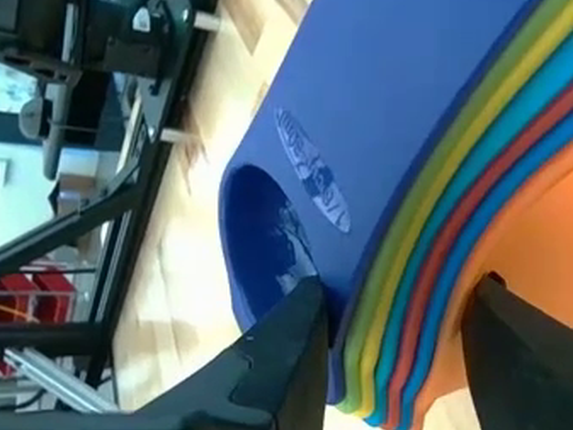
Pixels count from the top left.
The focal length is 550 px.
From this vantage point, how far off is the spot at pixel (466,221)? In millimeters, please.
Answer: Approximately 87 millimeters.
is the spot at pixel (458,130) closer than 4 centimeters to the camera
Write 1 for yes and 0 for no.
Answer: 0
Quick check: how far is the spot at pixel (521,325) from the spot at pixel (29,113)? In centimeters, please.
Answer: Approximately 92.0 centimeters.
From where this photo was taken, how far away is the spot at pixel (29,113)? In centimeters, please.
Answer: Approximately 87.9 centimeters.
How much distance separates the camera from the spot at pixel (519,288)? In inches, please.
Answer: Approximately 4.5 inches.
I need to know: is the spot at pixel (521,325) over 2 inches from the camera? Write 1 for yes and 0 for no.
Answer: 1
